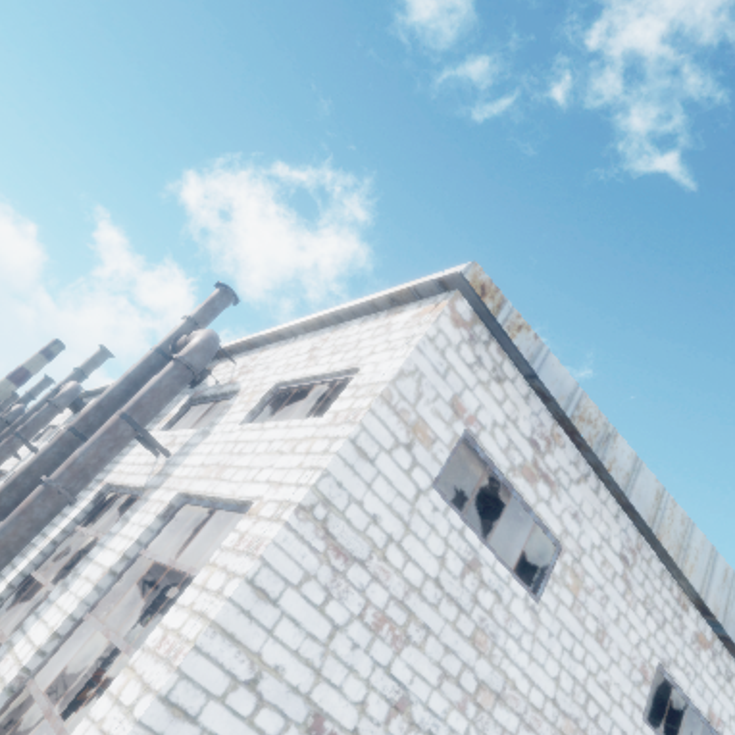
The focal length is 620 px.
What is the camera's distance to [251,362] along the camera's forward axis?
1443 cm

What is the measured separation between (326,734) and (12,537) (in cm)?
687

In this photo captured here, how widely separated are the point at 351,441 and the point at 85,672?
6.00 meters

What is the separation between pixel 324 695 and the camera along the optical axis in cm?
747

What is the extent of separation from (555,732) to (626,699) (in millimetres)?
1960

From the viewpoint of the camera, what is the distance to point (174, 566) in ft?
29.3

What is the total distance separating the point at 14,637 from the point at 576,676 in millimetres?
8894

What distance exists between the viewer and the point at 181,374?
1319 centimetres

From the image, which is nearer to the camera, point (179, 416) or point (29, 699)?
point (29, 699)

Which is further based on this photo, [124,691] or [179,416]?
[179,416]

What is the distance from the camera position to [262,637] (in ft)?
23.4

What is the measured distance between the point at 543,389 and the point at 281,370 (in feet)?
16.8

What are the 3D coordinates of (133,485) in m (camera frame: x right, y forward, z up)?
(-4.51, 12.86, -2.33)

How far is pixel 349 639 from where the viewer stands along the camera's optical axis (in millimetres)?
7725

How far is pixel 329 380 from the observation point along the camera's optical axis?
10.4 metres

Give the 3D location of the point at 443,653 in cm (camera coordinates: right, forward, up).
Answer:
(107, 852, -386)

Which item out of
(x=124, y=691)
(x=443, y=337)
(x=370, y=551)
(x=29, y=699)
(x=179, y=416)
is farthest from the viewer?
(x=179, y=416)

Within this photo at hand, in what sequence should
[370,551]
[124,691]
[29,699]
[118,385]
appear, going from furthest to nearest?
[118,385] > [29,699] > [370,551] > [124,691]

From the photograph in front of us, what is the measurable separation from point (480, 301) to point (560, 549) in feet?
14.4

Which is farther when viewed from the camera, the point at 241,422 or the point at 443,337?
the point at 241,422

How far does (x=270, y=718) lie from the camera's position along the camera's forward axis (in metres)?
7.09

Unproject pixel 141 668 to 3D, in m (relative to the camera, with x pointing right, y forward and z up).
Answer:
(-2.35, 7.08, -3.20)

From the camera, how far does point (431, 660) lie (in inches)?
330
